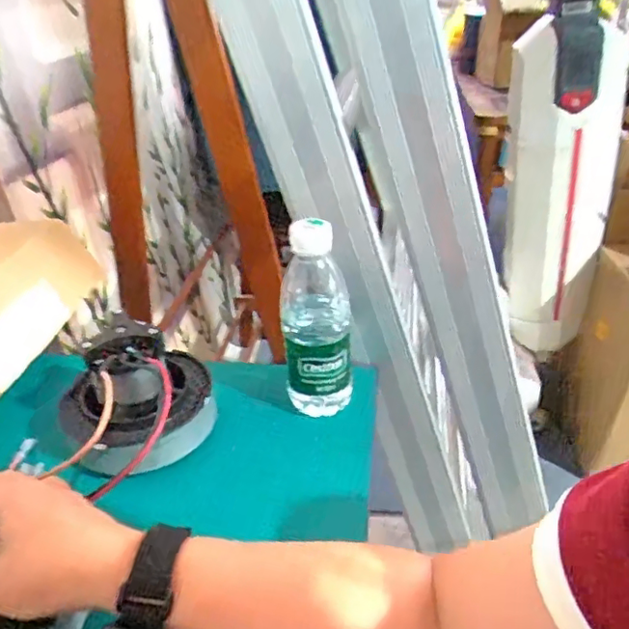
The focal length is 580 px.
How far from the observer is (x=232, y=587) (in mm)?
309

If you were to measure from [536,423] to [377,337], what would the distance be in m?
1.154

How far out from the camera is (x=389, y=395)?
0.623m

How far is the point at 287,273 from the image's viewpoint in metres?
0.475

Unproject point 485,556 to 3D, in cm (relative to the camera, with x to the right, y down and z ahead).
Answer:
(9.4, 13.3, 31.9)

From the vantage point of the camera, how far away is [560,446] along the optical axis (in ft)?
5.182

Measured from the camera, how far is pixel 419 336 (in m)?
0.593

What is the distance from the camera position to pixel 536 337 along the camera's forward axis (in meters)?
1.453

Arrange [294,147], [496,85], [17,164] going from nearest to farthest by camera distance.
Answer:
[294,147] → [17,164] → [496,85]

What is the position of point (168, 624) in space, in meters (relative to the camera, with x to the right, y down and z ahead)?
(-0.075, 0.159, 0.296)

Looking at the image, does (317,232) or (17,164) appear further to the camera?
(17,164)

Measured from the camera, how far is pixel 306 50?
0.463 m

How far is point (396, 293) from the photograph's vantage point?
573 millimetres

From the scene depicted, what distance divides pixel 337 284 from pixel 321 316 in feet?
0.109

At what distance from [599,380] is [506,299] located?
1.247ft

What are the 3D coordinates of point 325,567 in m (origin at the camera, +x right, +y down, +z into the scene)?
(0.006, 0.139, 0.318)

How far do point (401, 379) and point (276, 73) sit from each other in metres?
0.325

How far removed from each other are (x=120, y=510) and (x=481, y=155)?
1.516 metres

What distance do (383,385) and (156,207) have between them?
1.097 metres

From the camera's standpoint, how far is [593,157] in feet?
4.099

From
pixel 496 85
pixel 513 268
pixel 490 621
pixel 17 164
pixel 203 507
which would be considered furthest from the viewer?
pixel 496 85

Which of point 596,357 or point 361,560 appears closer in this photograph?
point 361,560

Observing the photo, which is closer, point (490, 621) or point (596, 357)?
point (490, 621)
